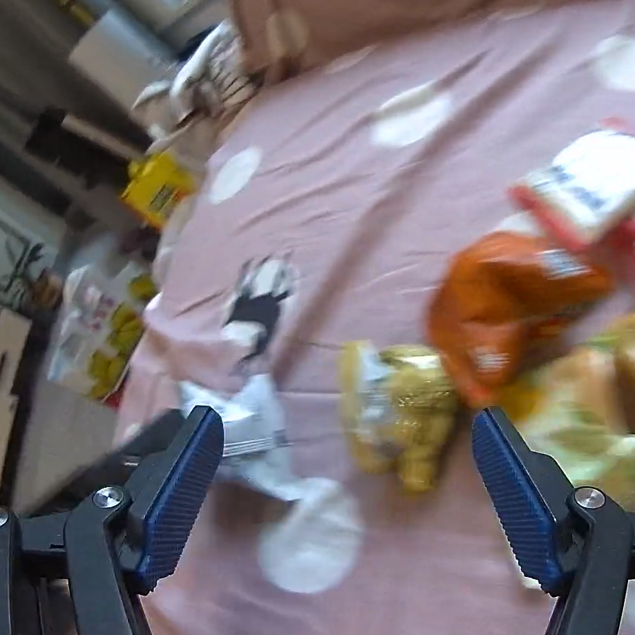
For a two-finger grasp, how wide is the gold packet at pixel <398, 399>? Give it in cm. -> 5.2cm
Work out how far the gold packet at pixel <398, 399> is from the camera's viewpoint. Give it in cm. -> 17.5cm
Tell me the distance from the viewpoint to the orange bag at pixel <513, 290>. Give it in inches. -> 6.7in
